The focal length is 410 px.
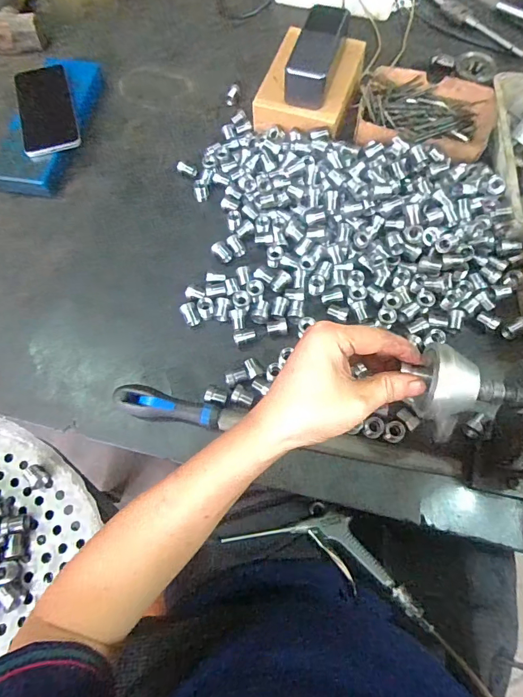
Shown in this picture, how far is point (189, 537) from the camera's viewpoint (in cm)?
29.3

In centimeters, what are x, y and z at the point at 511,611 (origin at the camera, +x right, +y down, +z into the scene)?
(29.7, 31.3, 50.4)

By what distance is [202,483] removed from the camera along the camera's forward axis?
0.282 m

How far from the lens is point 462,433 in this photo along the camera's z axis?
43.7cm

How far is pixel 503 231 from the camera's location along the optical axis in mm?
513

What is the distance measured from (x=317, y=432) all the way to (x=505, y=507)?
273mm

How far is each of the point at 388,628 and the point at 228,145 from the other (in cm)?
61.7

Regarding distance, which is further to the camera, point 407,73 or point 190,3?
point 190,3

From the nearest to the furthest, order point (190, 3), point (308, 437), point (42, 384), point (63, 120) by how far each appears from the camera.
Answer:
point (308, 437), point (42, 384), point (63, 120), point (190, 3)

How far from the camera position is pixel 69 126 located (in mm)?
591

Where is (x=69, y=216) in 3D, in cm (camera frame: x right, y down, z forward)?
(-26.3, -18.0, 55.8)

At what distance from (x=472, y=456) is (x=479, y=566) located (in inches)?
7.15

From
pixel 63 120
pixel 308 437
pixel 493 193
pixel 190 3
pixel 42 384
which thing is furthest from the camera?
pixel 190 3

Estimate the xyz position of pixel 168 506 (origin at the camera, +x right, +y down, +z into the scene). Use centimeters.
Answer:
(-6.4, 10.9, 28.4)

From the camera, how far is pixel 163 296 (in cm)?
51.3

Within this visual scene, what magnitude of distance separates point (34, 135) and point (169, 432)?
46.4cm

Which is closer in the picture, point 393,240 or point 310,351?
point 310,351

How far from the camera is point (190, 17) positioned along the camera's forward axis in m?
0.718

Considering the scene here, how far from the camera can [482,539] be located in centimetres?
41.2

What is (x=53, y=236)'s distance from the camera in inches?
21.77

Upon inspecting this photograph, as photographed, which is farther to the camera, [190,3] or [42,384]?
[190,3]

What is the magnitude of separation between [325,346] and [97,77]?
2.133 feet

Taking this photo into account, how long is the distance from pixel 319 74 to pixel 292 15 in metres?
0.334
